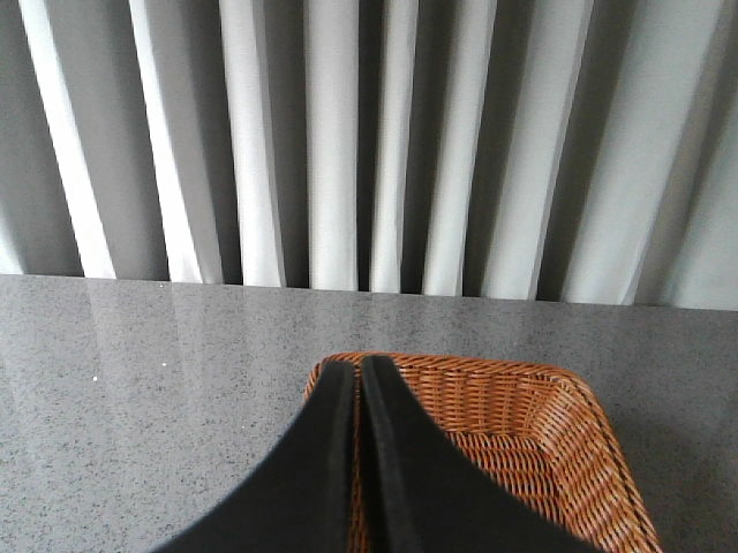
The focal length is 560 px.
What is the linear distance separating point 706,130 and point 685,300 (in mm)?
222

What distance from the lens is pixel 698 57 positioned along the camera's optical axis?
571 mm

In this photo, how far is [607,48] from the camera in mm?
608

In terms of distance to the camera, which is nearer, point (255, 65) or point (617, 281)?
point (255, 65)

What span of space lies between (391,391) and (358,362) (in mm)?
436

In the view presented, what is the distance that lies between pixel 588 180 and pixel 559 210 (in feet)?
0.170

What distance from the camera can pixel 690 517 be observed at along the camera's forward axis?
1.508 ft

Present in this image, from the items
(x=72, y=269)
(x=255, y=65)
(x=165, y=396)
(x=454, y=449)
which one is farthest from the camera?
(x=72, y=269)

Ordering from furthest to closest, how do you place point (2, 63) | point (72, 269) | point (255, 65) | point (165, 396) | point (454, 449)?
point (72, 269) → point (2, 63) → point (255, 65) → point (165, 396) → point (454, 449)

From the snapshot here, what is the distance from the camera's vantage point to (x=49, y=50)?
1.979 feet

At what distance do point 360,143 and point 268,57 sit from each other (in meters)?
0.140

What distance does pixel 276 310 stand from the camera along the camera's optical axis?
2.296 feet

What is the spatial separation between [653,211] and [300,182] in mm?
421

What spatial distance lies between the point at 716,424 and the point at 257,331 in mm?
488

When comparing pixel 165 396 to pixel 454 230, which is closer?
pixel 165 396

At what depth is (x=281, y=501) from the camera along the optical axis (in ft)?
0.213

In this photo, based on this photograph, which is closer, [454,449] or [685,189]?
[454,449]

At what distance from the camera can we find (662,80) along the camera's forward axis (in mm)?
592

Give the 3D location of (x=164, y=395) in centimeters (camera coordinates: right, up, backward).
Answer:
(-20.3, -14.3, -56.3)

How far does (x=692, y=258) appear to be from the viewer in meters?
0.717

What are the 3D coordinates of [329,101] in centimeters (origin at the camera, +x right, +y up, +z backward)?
(-4.5, 16.7, -63.3)

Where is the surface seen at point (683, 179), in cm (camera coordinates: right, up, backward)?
(36.8, 8.4, -66.9)

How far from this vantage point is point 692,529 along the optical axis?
0.450 meters
